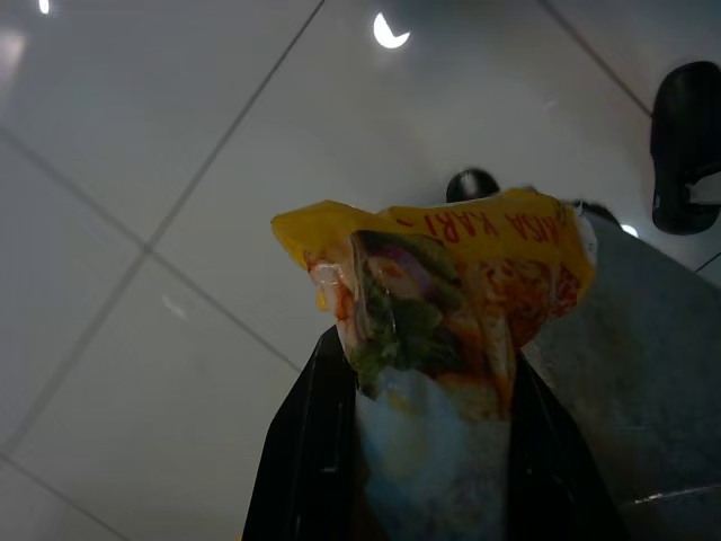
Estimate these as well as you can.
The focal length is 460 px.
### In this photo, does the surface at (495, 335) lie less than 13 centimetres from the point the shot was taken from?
Yes

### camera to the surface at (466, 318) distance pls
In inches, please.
That's 2.7 inches.

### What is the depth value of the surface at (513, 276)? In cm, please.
About 7.9 centimetres from the camera.

